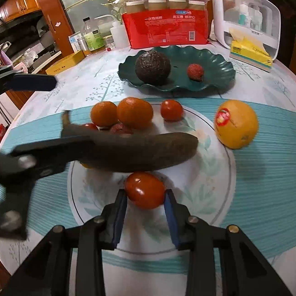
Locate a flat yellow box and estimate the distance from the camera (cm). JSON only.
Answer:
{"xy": [65, 62], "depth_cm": 44.5}

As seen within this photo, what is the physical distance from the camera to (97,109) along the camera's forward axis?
17.0cm

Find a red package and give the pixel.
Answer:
(168, 28)

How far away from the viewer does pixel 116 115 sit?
0.16 metres

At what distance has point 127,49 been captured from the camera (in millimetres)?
435

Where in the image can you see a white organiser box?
(249,24)

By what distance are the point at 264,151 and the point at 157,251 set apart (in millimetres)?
172

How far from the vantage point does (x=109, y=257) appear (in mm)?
101

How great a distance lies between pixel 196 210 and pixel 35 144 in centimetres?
13.5

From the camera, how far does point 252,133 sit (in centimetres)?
11.6

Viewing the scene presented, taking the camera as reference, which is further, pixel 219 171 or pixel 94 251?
pixel 219 171

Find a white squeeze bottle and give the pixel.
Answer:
(119, 34)

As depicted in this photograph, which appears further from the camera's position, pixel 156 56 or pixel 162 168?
pixel 156 56

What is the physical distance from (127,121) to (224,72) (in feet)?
0.72

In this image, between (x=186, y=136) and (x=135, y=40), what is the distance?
440 millimetres

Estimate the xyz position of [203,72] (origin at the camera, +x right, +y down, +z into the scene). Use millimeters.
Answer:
(99, -136, 207)

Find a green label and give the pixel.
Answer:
(92,35)

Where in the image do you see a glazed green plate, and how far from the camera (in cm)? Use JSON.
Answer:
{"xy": [217, 68], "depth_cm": 23.7}

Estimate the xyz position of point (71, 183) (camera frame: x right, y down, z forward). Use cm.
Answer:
(-9.8, 4.3, 15.4)

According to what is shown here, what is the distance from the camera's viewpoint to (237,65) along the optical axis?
0.868ft

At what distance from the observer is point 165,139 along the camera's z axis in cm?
12.3

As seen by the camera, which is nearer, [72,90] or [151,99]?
[151,99]

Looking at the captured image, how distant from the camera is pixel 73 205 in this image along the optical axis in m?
0.14
